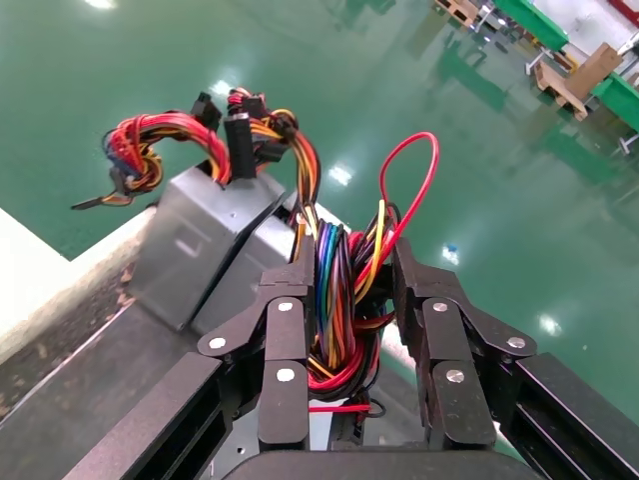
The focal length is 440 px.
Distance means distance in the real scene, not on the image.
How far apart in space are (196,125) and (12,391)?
9.98 inches

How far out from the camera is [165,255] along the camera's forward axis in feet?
1.243

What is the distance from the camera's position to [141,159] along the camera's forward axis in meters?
0.382

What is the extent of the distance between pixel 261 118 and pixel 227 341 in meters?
0.279

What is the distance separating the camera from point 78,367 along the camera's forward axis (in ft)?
1.222

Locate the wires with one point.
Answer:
(344, 289)

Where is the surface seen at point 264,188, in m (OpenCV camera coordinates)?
(-0.048, -0.045, 0.381)

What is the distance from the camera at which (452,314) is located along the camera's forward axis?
11.1 cm

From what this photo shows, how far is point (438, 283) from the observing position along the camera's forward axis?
12.7 cm

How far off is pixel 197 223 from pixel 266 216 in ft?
0.191

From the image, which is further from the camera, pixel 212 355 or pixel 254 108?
pixel 254 108

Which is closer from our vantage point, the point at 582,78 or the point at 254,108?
the point at 254,108

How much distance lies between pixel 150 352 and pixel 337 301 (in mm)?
320

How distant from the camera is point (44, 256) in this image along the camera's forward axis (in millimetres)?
613

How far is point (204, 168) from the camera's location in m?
0.363

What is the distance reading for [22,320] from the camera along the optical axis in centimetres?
34.1

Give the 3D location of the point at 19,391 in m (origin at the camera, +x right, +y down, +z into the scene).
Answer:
(-0.236, 0.119, 0.342)

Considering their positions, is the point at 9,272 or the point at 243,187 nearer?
the point at 243,187
